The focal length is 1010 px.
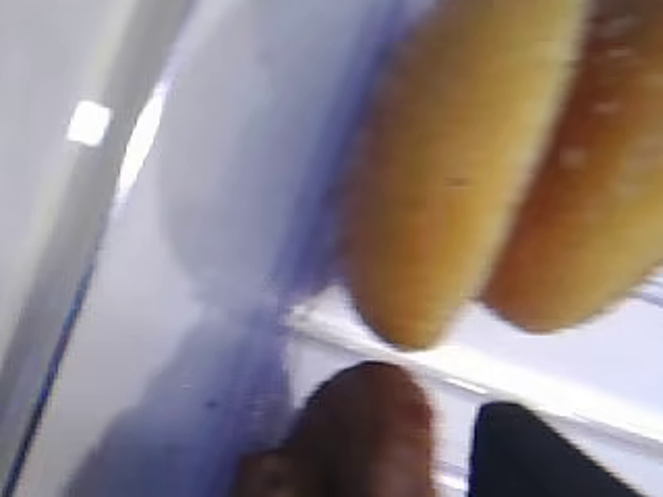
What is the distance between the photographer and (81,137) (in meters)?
0.283

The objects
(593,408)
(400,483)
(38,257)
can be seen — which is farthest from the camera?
(593,408)

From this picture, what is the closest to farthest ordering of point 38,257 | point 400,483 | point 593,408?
1. point 400,483
2. point 38,257
3. point 593,408

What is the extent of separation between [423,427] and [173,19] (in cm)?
13.9

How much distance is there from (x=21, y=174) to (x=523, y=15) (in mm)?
149

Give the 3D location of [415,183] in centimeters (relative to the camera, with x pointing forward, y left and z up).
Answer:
(20.5, -1.7, 1.3)

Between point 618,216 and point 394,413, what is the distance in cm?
6.3

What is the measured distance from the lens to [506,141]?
195 millimetres

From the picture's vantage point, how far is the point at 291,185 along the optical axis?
29.7 centimetres

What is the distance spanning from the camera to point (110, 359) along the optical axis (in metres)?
0.288

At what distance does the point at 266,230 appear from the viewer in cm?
29.6

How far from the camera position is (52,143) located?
281mm

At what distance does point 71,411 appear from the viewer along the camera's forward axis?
0.938 feet

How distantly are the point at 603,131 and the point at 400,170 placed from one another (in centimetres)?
4.0

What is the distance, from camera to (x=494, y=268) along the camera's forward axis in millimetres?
225

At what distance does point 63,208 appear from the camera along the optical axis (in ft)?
0.921

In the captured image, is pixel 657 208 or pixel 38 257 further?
pixel 38 257

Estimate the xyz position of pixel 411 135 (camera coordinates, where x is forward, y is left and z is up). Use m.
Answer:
(0.206, -0.016, 0.023)

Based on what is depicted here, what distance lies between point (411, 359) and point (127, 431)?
8.7 centimetres

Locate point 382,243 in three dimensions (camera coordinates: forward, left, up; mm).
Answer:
(213, -10, 1)

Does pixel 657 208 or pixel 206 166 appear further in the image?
pixel 206 166

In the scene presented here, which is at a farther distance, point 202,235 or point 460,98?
point 202,235

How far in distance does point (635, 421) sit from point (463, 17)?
6.54 inches
